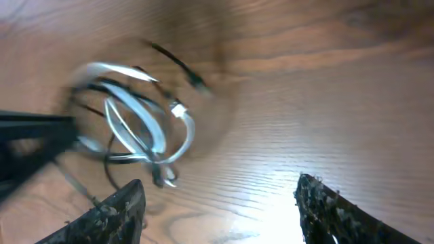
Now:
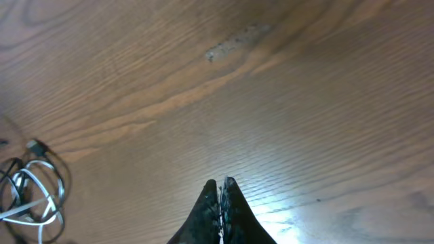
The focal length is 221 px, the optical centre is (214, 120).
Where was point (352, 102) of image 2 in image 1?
out of view
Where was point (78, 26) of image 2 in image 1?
out of view
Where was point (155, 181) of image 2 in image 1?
[230, 141]
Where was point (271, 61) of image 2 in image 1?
out of view
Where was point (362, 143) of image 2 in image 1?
out of view
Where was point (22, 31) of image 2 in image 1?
out of view
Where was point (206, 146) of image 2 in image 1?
[301, 124]
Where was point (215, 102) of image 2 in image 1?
[333, 78]
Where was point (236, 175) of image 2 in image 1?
[325, 168]
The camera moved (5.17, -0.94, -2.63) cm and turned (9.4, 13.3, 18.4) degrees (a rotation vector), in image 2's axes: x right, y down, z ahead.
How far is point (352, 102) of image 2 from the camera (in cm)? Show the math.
Same point in image 1: out of view, so can't triangulate
Estimated depth ≈ 23.2 cm
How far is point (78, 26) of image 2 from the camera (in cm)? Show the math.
Same point in image 1: out of view, so can't triangulate
Estimated depth ≈ 32.7 cm
